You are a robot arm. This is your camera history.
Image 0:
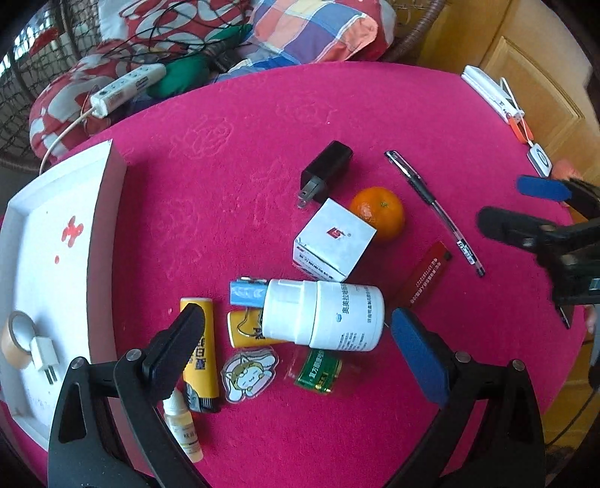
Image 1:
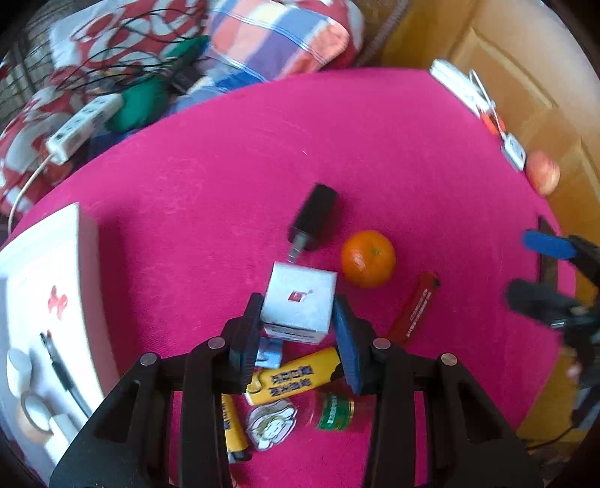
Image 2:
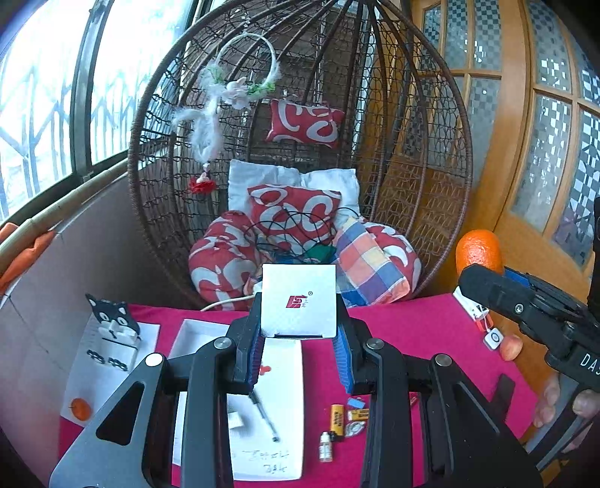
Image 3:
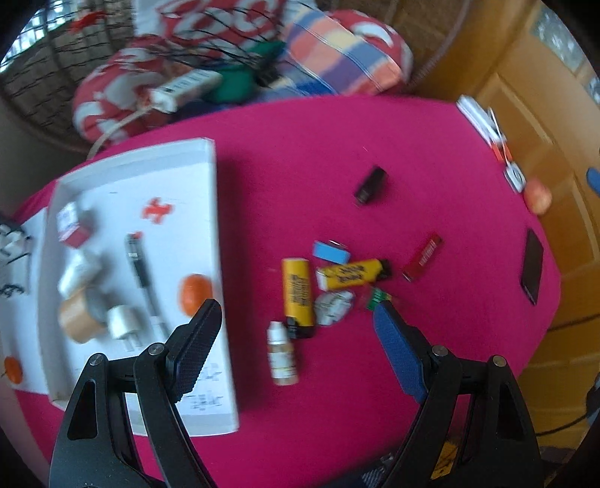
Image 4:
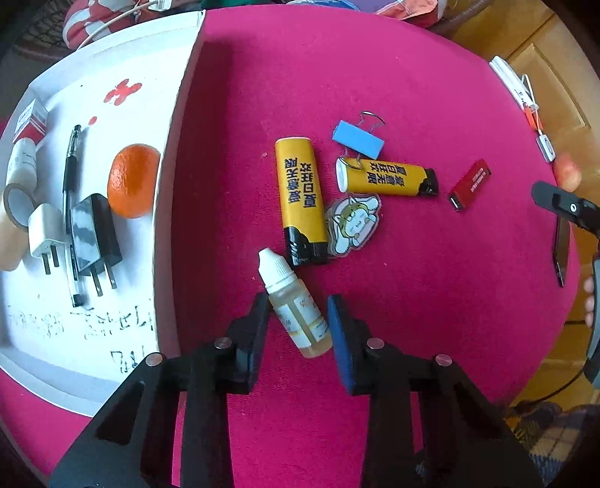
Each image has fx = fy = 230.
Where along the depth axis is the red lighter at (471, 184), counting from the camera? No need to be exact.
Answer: roughly 0.15 meters
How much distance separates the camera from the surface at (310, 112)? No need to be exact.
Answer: roughly 0.15 meters
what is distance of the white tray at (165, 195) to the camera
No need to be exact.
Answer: roughly 0.10 meters
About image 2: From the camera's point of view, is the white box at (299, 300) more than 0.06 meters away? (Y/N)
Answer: Y
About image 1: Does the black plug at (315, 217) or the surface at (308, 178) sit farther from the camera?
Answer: the surface at (308, 178)
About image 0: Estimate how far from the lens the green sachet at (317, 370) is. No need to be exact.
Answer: roughly 0.11 meters
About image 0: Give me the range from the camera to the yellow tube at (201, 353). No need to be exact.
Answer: roughly 0.12 meters
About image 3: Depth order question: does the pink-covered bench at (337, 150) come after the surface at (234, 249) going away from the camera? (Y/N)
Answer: Y
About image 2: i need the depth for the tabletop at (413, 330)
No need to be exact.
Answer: roughly 0.54 meters
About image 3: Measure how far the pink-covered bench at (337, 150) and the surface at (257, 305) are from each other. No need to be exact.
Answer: roughly 0.22 meters
